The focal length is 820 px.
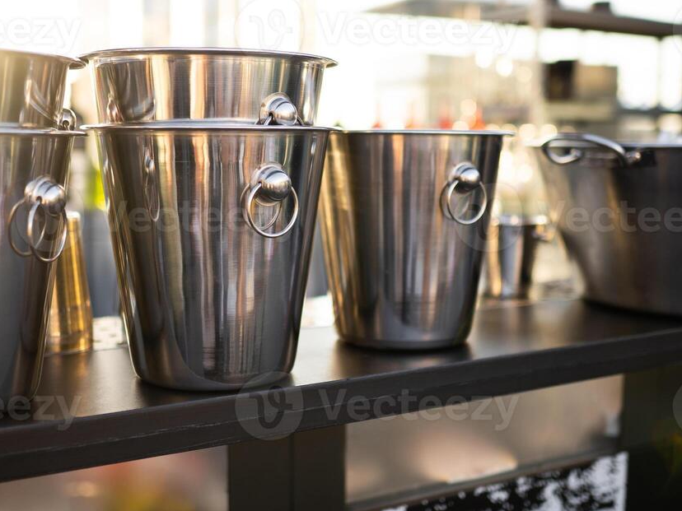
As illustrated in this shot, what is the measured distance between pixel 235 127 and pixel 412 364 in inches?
12.8

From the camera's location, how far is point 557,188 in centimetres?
118

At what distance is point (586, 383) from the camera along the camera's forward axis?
124cm

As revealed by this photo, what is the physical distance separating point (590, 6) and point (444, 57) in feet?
2.86

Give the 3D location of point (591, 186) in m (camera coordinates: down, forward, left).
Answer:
(-0.10, 1.13, -0.34)

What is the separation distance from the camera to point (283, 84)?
71 centimetres

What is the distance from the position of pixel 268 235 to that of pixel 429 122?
4085 mm

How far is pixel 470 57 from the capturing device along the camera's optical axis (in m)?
4.89

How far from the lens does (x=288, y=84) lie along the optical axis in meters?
0.72

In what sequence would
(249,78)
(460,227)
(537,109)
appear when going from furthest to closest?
1. (537,109)
2. (460,227)
3. (249,78)

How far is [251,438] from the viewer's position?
0.72 metres

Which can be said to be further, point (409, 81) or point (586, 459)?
point (409, 81)

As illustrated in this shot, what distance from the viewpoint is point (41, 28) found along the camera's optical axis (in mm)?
4043

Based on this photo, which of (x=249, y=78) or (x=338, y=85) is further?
(x=338, y=85)

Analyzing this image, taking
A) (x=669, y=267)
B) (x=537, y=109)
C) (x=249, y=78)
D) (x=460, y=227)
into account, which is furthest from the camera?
(x=537, y=109)

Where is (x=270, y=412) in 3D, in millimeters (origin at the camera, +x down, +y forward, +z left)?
(142, 738, 64)

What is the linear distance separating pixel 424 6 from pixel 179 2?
1298mm

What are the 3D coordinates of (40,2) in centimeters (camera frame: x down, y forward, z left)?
(-126, 400, 149)

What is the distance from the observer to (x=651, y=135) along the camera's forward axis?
5324 millimetres

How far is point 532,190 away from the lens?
4.69m

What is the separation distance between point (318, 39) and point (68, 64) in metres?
4.10

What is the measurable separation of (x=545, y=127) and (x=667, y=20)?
1.26 m

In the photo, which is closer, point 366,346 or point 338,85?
point 366,346
